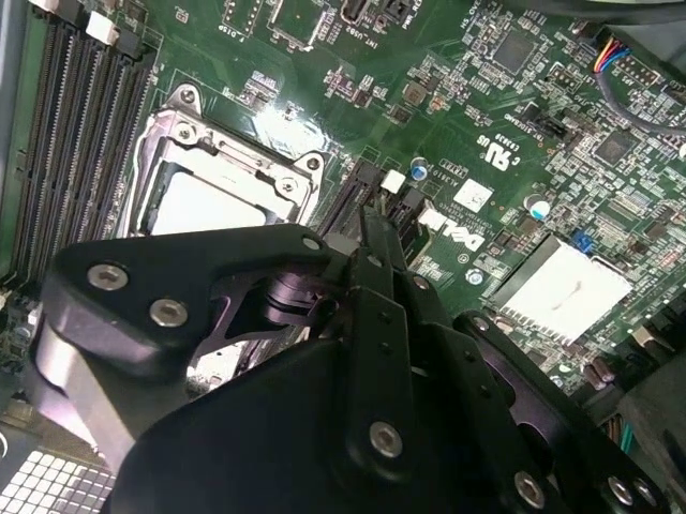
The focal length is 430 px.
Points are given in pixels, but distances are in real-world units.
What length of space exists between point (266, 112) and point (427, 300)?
0.100 metres

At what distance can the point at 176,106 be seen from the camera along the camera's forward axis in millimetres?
168

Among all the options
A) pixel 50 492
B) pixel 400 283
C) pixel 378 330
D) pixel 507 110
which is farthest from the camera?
pixel 50 492

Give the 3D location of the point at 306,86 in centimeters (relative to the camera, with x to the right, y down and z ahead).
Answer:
(-1.4, -6.5, 16.3)

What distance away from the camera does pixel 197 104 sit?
168 millimetres

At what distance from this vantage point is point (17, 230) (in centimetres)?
20.2

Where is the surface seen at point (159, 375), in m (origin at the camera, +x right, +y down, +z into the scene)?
(-0.030, 0.020, 0.070)

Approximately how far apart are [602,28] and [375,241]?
0.353 ft

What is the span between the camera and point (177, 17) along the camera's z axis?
0.502 feet

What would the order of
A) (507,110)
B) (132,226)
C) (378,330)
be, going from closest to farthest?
(378,330) < (507,110) < (132,226)

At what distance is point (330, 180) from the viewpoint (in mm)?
182

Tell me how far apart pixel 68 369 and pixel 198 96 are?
12.5cm

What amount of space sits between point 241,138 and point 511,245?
0.419 ft

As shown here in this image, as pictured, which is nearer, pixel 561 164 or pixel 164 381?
pixel 164 381

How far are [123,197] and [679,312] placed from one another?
0.876ft

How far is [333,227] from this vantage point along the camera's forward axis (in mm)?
193

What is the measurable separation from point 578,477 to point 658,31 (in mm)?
153

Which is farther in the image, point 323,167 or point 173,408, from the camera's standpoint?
point 323,167

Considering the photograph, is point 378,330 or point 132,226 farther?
point 132,226

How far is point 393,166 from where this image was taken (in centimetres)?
17.8

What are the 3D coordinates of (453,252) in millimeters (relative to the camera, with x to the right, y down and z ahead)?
(52, -1, 198)

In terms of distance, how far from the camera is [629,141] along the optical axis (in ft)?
0.550

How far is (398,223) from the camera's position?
189 mm
